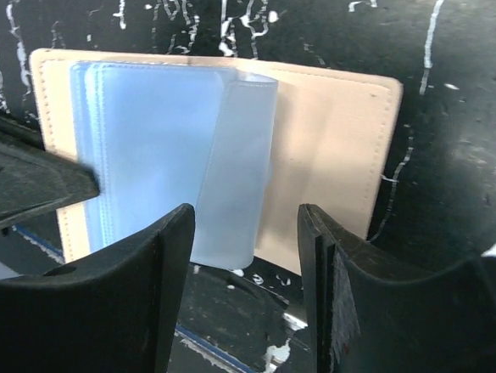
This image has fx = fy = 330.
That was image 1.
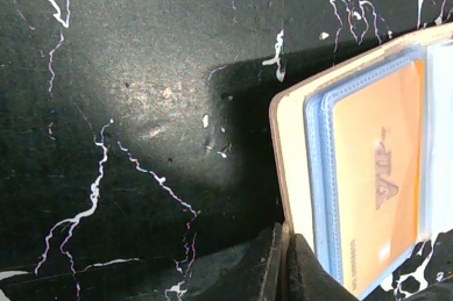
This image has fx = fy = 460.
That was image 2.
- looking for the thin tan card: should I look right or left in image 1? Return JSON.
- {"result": "right"}
